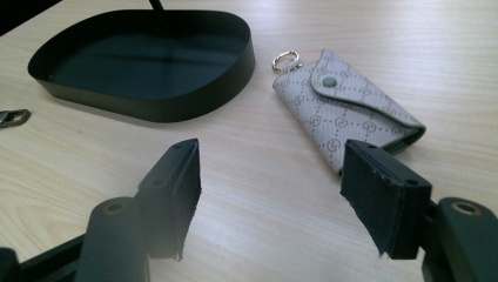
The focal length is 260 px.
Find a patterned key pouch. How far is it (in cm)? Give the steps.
Pixel: (347, 118)
Opposite edges: (308, 134), (374, 86)
Span in the image = √((374 − 308)² + (134 − 86)²) = 82 px
True span ≈ 6.1 cm
Distance = focal length × true span ÷ span in the image = 260 × 6.1 ÷ 82 = 19.3 cm
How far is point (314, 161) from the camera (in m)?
0.186
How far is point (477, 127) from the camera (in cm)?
17.9
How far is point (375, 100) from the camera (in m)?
0.177
